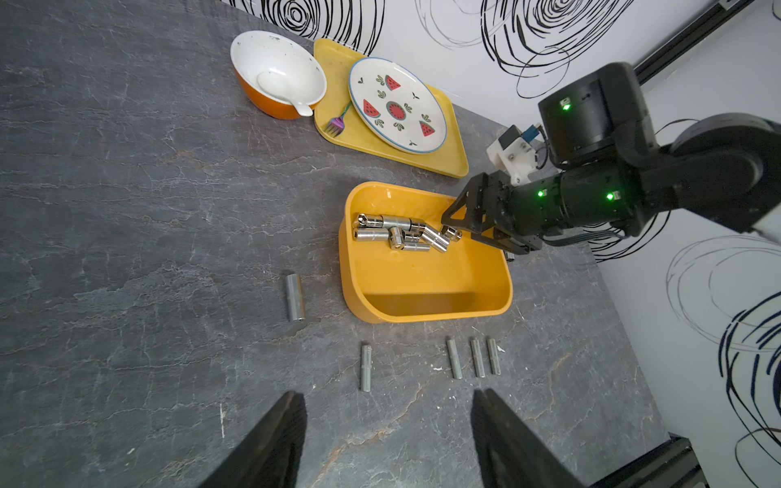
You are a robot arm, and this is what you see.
1. Suppose the image is mirrored top-to-bottom; is the short socket at (362, 234) then positioned lower in it than the long socket at (364, 348)?
Yes
2. For a loop over y counting down from height-1 in top-left-origin pixel coordinates, which is reached first, the long socket at (364, 348) or the short socket at (362, 234)?
The long socket
3. If this photo were flipped vertically, would the thin socket at (297, 312) appear on the left or right side of the gripper?
Left
4. If only the gripper can be moved, which way, left or right, should it go in the camera image to line up with the fork at (334, 127)?
Left
